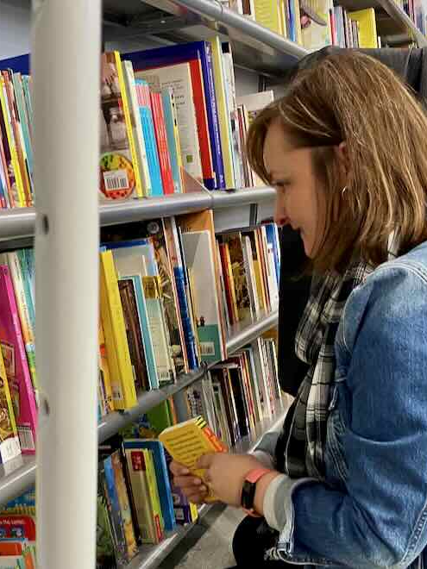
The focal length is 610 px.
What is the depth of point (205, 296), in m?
1.55
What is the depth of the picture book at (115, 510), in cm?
137.0
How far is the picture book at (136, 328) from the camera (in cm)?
129.2
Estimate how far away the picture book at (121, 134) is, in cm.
126.5
